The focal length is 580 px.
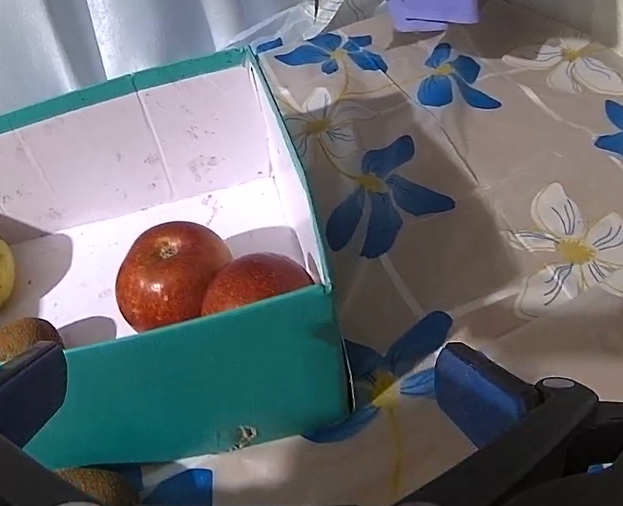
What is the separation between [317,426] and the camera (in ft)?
0.901

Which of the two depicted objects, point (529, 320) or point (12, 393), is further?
point (529, 320)

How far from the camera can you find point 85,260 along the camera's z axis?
0.381 m

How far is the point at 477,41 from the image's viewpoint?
1.674 ft

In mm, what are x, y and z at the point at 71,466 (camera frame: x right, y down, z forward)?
(-114, 107, 253)

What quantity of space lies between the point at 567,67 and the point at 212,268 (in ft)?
1.206

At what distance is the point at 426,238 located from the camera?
35.6 cm

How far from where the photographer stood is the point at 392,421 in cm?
27.4

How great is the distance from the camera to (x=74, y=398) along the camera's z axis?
8.41 inches

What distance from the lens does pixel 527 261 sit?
0.333 m

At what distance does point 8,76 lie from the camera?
0.472 meters

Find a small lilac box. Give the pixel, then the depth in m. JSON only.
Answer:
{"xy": [432, 2], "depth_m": 0.402}

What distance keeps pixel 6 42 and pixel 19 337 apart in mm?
309

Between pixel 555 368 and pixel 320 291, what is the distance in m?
0.154

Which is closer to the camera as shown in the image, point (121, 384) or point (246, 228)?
point (121, 384)

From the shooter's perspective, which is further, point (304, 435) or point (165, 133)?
point (165, 133)

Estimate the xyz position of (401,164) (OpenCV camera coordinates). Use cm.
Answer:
(6.4, -6.1, 39.8)

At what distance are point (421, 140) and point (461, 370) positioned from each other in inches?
12.53
